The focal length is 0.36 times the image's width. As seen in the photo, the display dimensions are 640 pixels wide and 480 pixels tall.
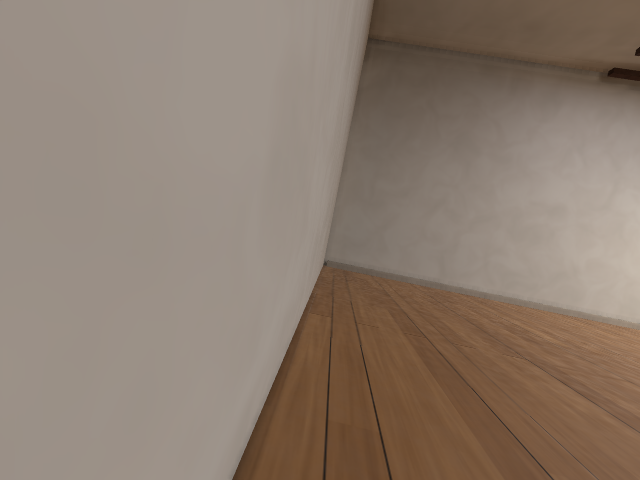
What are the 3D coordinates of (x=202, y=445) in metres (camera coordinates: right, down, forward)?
(-0.122, 0.213, 0.258)

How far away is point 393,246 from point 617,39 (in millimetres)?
3347

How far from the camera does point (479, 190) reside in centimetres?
336.2

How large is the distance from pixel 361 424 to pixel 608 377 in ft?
5.075

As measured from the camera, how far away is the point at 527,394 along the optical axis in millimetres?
928

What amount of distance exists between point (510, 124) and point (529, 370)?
343.2 cm

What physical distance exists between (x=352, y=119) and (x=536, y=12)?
2166 mm

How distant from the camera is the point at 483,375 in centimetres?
101.5

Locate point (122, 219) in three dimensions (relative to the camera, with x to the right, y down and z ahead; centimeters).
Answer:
(-8.7, -0.9, 10.9)

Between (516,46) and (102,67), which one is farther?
(516,46)

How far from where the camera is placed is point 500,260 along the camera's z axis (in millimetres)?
3361

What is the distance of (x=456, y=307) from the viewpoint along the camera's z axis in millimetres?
2331

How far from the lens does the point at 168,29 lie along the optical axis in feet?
0.373

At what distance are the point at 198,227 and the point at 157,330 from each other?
0.222 ft

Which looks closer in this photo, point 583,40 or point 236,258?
point 236,258

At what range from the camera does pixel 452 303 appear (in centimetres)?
249.7

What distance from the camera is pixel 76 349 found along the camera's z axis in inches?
3.93

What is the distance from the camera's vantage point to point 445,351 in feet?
3.914

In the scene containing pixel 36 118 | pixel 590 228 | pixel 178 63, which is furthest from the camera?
pixel 590 228

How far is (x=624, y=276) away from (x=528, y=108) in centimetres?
254.9

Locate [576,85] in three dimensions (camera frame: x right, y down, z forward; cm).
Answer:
(337.0, -203.0, 326.1)

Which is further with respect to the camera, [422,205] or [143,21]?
[422,205]

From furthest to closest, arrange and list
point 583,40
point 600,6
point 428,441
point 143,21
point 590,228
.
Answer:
point 590,228
point 583,40
point 600,6
point 428,441
point 143,21
